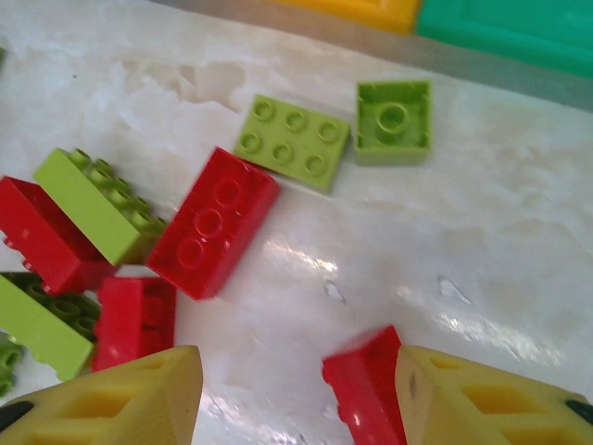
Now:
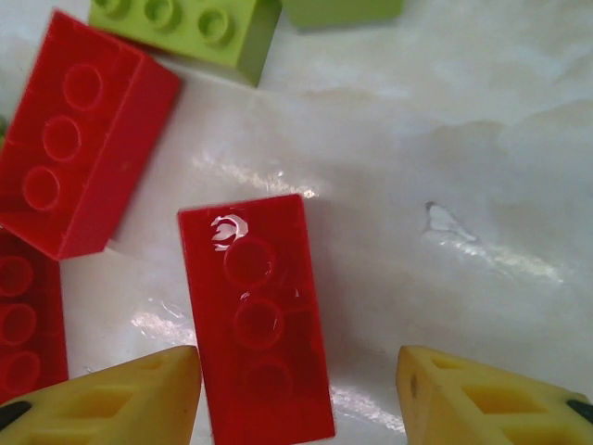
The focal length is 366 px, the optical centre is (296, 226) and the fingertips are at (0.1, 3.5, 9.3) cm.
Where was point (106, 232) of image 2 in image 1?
[221, 285]
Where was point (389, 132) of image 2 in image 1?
[414, 230]
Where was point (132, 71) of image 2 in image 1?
[259, 185]
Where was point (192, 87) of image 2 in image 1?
[286, 192]
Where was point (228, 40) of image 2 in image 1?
[322, 173]
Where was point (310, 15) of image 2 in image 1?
[369, 159]
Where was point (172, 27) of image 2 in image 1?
[288, 162]
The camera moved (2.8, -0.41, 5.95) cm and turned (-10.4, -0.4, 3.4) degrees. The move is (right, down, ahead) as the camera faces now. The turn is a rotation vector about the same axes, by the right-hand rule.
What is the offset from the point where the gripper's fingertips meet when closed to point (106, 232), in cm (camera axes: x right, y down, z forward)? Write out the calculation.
Match in image 1: (221, 285)
Lens distortion: small
With the camera's turn undone = (221, 285) rotated by (10.4, 0.4, -3.4) degrees = (226, 222)
Shift in x = 226 - 106 = 120 px
Pixels from centre = 226 - 296 = -70 px
Depth = (focal length · move right - pixels from centre · move ahead) / shift = (366 · 2.8 - (-70) · 5.95) / 120 = (1024.8 - (-416.5)) / 120 = 1441.3 / 120 = 12.0 cm
Right of the camera = (x - centre x) · depth / focal length = (106 - 296) · 12.0 / 366 = -6.2 cm
Down from the camera = (y - centre y) · depth / focal length = (232 - 226) · 12.0 / 366 = 0.2 cm
Offset = (right, down, depth) - fingertips = (-6.2, 0.2, 12.0) - (0.1, 3.5, 9.3) = (-6.3, -3.3, 2.7) cm
Is that point where the fingertips would close? no
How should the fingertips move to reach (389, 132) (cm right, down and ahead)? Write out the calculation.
Match in image 1: (414, 230)
Lens distortion: small
With the camera's turn undone = (414, 230) rotated by (10.4, 0.4, -3.4) degrees = (417, 156)
Shift in x = 417 - 389 = 28 px
Pixels from centre = 417 - 296 = 121 px
Depth = (focal length · move right - pixels from centre · move ahead) / shift = (366 · 2.8 - 121 · 5.95) / 28 = (1024.8 - 719.95) / 28 = 304.85 / 28 = 10.9 cm
Right of the camera = (x - centre x) · depth / focal length = (389 - 296) · 10.9 / 366 = 2.8 cm
Down from the camera = (y - centre y) · depth / focal length = (132 - 226) · 10.9 / 366 = -2.8 cm
Offset = (right, down, depth) - fingertips = (2.8, -2.8, 10.9) - (0.1, 3.5, 9.3) = (2.7, -6.3, 1.6) cm
Is that point where the fingertips would close? no
